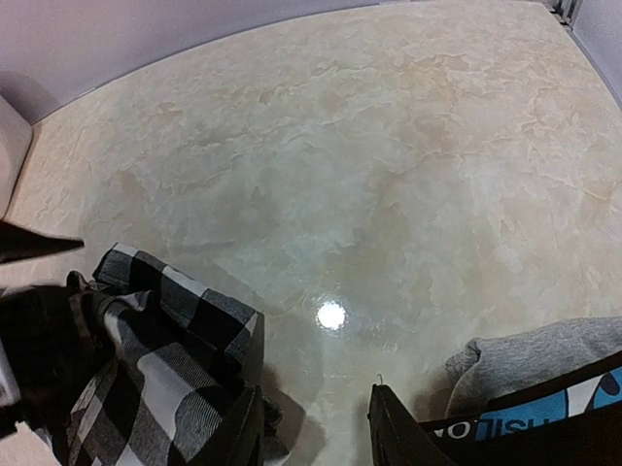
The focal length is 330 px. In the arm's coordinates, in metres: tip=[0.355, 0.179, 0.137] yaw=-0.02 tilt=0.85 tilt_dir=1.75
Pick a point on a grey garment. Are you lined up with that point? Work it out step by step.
Grey garment: at (493, 368)
Spot straight below the gripper: (356, 380)
Gap right in the image ~ 0.083 m
Gap up in the image ~ 0.001 m
Image right, in the arm's axes = (cos(yaw), sin(yaw)) = (cos(-0.02), sin(-0.02)) = (1.000, -0.020)
Image up, in the arm's axes = (-sin(yaw), cos(yaw)) = (0.020, 1.000)
Move = gap right * image right + gap up * image up = 0.083 * (1.000, -0.020) + 0.001 * (0.020, 1.000) = (0.083, -0.001) m
New position = tip + move = (0.355, 0.179) + (0.083, -0.001) = (0.438, 0.178) m
Distance to move = sqrt(0.083**2 + (-0.001)**2) = 0.083 m
Lined up (within 0.02 m)? 0.083 >= 0.02, so no
